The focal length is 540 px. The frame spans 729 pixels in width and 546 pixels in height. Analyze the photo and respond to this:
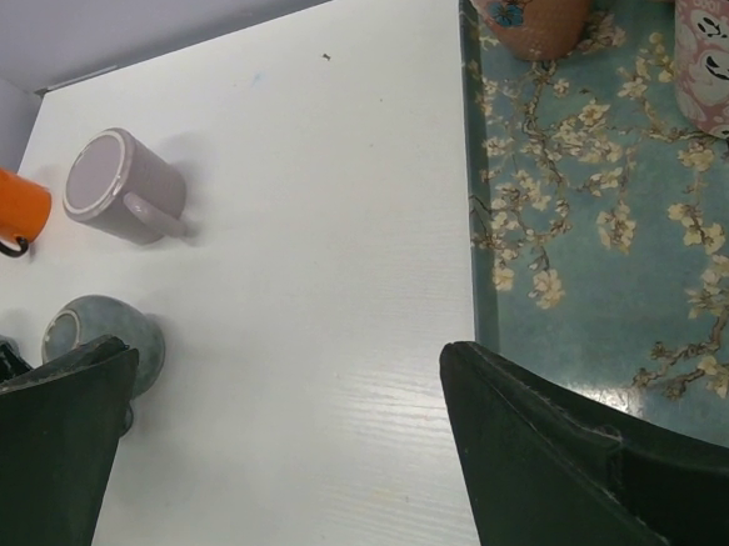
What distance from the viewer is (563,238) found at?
366mm

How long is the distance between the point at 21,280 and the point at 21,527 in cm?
68.8

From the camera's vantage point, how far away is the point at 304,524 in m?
0.383

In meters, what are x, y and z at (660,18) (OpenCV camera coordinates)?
(0.196, -0.170, 0.386)

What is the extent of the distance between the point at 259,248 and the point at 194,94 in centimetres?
24.1

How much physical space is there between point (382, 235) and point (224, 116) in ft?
0.833

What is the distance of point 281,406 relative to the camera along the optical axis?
423 mm

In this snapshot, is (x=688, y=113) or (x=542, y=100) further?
(x=542, y=100)

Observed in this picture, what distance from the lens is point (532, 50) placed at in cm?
39.9

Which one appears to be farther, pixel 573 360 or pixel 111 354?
pixel 573 360

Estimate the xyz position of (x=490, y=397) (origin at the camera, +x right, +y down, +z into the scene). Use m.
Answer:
(0.026, 0.026, 0.116)

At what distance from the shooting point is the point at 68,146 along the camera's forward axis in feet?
2.296

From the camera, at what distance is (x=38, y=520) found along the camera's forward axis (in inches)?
3.39

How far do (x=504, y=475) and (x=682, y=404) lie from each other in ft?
0.812

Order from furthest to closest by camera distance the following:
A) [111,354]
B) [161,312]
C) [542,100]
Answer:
[161,312], [542,100], [111,354]

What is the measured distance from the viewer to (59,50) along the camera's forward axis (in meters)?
0.709

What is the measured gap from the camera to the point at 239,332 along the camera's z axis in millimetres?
465

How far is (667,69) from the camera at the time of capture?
1.223ft

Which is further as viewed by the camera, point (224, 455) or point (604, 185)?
point (224, 455)

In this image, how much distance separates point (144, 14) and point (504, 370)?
2.212 feet

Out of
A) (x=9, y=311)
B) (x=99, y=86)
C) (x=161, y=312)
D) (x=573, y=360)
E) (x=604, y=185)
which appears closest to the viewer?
(x=573, y=360)

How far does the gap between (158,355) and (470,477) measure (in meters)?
0.423

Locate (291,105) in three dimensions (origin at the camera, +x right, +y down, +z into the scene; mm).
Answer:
(-72, -165, 528)
